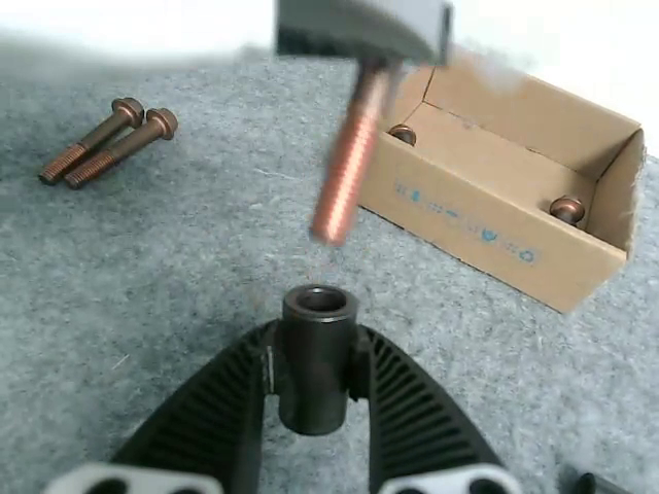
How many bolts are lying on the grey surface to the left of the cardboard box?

Two bolts.

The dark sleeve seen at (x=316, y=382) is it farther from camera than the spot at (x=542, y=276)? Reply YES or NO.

NO

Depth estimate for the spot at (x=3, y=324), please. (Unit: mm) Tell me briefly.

About 190 mm.

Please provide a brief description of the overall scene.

A gripper with black ribbed fingers holds a dark, hollow cylindrical part upright above a mottled grey surface, while a copper-coloured threaded bolt is held above its opening by another tool. Further copper-coloured bolts lie on the surface at the left, and an open cardboard box containing similar hardware stands at the upper right.

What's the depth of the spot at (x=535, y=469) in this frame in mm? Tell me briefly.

The spot at (x=535, y=469) sits about 195 mm away.

